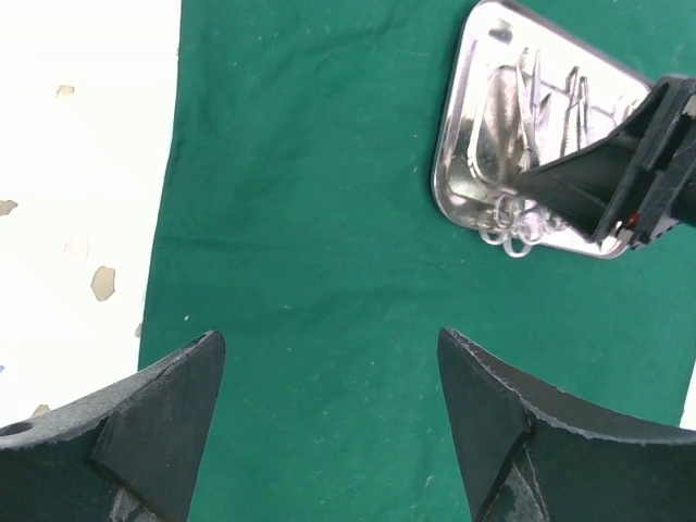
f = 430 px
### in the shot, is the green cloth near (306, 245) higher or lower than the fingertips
Higher.

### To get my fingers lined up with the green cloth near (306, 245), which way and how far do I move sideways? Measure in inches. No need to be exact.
1 in left.

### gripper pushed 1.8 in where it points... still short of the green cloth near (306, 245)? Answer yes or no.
Yes.

